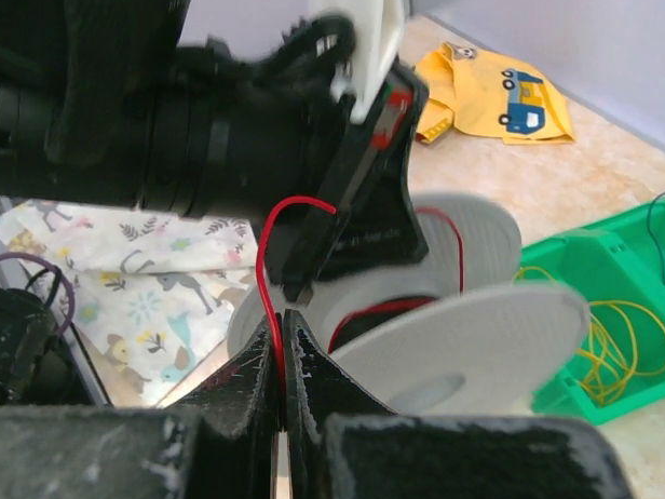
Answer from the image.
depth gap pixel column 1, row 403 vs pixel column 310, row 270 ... 6 inches
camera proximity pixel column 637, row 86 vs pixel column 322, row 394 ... Pixel column 322, row 394
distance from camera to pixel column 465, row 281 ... 11 inches
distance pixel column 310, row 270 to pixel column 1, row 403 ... 13 inches
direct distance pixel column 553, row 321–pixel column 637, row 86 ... 22 inches
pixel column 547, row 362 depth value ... 10 inches
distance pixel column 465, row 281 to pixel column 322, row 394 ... 9 inches
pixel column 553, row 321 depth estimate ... 9 inches
